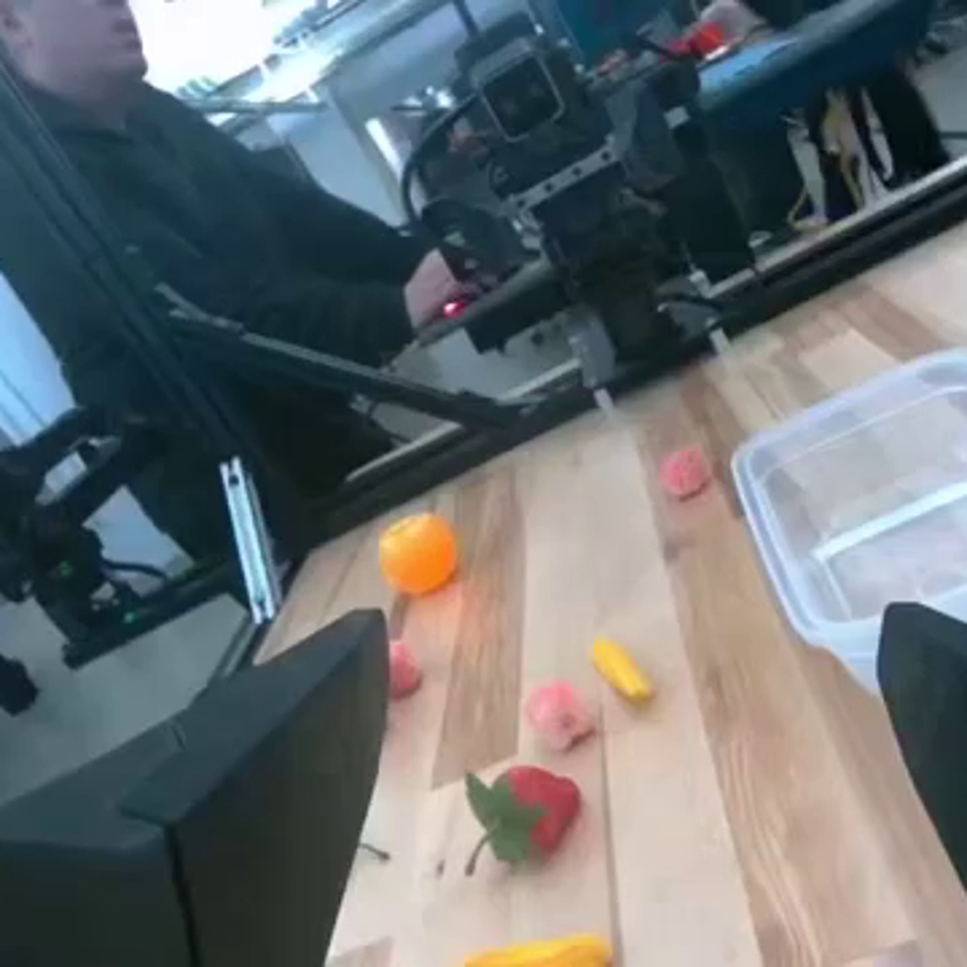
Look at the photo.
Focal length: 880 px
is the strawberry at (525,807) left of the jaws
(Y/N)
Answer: Y
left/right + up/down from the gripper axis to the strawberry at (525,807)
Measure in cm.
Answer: left 2.2cm; down 16.9cm
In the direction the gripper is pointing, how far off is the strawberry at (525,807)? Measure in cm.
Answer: about 16.7cm
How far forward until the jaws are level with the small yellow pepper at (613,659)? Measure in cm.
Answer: about 25.5cm
